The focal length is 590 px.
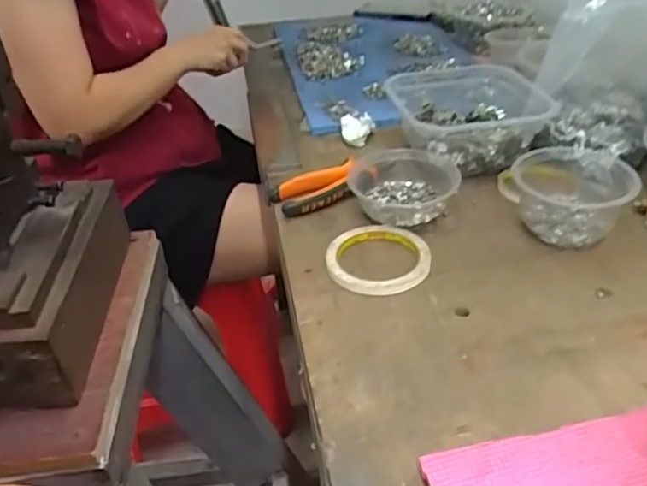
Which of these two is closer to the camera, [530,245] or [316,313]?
[316,313]

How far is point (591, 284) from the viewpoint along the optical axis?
0.510 m

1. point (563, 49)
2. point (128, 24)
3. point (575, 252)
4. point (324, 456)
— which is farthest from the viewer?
point (128, 24)

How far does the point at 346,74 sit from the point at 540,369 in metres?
0.629

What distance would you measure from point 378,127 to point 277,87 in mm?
205

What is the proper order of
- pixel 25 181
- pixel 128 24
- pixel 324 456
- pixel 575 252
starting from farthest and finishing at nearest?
pixel 128 24 > pixel 575 252 > pixel 25 181 > pixel 324 456

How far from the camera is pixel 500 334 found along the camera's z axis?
1.539 ft

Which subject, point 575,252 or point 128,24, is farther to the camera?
point 128,24

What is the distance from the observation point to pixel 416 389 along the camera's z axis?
43.3 centimetres

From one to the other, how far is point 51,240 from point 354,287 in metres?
0.262

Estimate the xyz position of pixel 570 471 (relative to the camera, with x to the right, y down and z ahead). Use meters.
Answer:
(0.154, 0.142, 0.356)

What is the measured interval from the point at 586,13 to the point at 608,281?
0.324m

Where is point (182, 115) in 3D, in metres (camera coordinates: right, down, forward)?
(-0.229, -0.209, 0.979)

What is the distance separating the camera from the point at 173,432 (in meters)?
1.179

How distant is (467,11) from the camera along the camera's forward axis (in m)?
1.015

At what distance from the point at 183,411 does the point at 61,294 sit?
433 mm

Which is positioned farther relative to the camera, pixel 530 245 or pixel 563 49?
pixel 563 49

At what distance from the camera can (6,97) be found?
1.537 feet

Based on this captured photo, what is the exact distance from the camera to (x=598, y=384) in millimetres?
425

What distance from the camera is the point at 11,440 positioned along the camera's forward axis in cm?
47.9

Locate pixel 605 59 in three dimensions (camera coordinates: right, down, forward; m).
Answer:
(0.324, -0.211, 0.656)

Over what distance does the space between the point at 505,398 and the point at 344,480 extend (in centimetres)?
13.0

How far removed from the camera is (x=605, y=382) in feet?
1.399
